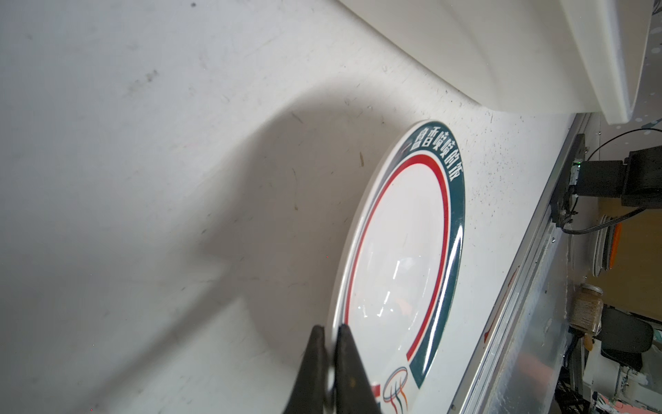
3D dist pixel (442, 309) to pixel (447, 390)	12.5 cm
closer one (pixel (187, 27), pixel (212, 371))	Pixel (187, 27)
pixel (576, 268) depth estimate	62.8 cm
